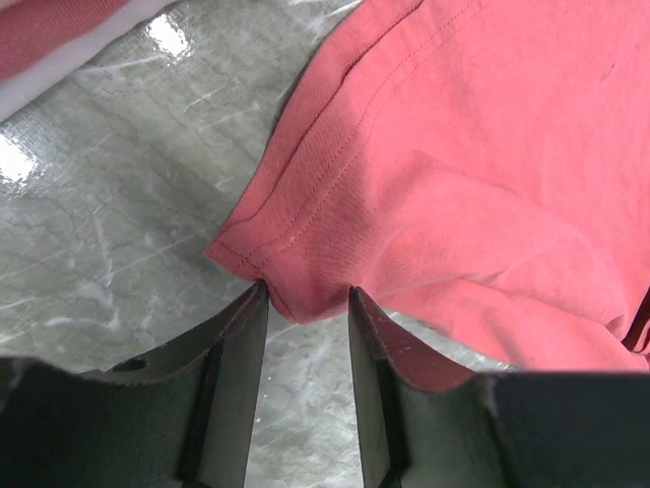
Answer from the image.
Operator: How far away from the fingertips is the red fabric at <454, 167>?
Robot: roughly 110 mm
